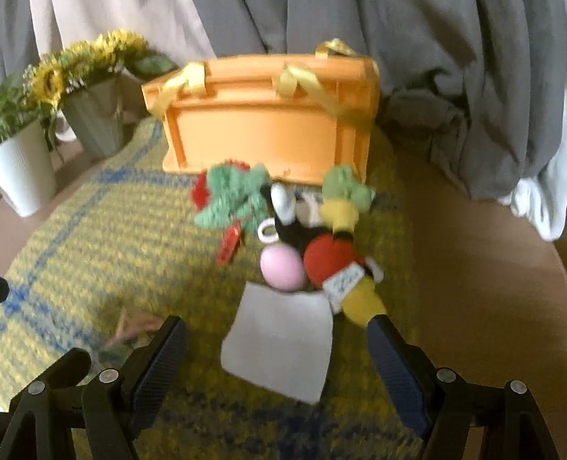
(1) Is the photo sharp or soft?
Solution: Somewhat soft and blurry
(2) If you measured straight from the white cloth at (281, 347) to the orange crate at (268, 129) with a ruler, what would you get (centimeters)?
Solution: roughly 24 cm
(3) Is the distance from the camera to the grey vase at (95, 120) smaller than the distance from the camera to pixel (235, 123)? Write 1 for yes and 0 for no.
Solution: 0
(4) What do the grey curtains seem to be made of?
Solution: Fabric
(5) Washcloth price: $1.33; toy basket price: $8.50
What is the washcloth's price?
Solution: The washcloth's price is $1.33.
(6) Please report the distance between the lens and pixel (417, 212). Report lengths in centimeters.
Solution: roughly 32 cm
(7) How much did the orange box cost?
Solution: I can't tell the orange box's price from a photo.
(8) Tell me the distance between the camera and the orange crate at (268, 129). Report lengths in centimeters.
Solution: roughly 32 cm
